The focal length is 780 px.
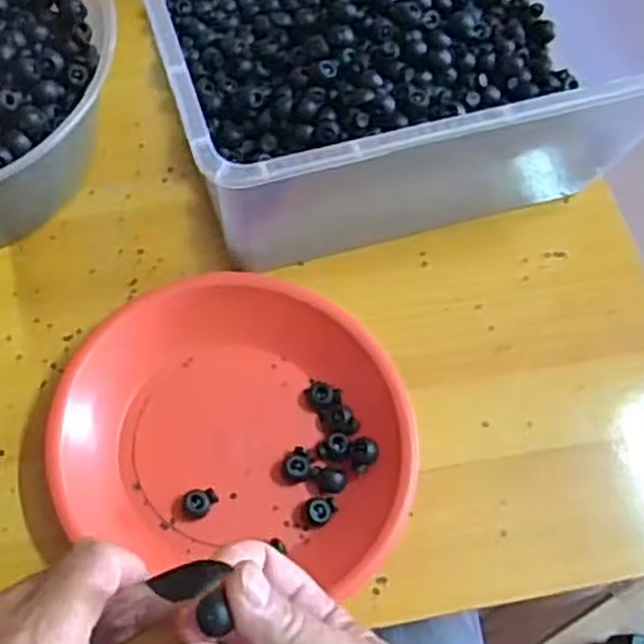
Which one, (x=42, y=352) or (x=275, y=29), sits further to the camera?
(x=275, y=29)

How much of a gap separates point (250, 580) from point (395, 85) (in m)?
0.329

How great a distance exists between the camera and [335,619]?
0.330 m

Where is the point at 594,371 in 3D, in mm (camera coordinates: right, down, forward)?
(158, 29, 496)

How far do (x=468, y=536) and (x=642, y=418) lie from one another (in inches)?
4.85

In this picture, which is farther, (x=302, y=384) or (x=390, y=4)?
(x=390, y=4)

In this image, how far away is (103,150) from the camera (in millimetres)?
518

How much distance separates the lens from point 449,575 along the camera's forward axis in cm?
44.2

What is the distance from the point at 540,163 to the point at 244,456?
261mm

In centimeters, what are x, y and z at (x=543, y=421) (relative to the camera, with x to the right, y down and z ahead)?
(12.5, 5.7, 47.9)

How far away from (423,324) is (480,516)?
116 millimetres

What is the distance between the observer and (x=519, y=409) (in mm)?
481

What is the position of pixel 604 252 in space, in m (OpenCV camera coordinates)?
(0.175, -0.044, 0.530)

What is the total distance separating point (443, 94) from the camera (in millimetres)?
505

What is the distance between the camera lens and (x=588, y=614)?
617 millimetres

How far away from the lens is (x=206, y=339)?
1.531 feet

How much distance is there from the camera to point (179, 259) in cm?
49.5

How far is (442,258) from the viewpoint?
0.517 metres

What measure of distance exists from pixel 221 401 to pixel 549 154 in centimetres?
25.5

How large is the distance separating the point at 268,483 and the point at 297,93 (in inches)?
9.72
